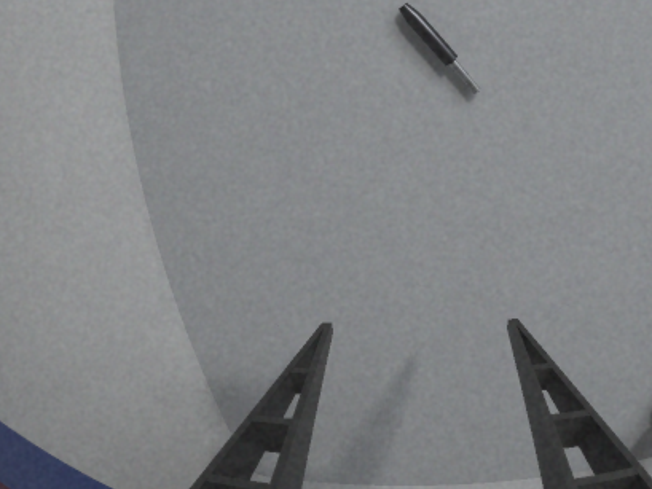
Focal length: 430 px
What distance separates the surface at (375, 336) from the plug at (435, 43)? 0.163m
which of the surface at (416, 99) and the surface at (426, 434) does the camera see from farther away the surface at (426, 434)
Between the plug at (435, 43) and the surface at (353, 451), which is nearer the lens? the plug at (435, 43)
